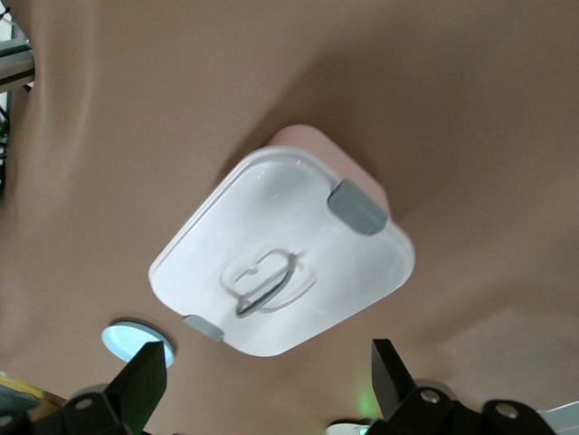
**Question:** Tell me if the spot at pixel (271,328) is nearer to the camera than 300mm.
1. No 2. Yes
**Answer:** 1.

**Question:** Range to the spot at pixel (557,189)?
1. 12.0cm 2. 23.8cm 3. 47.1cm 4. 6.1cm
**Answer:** 3.

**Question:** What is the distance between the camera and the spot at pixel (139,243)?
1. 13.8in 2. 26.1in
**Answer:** 2.

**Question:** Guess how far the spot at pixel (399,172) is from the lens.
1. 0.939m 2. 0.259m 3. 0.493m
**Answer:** 3.

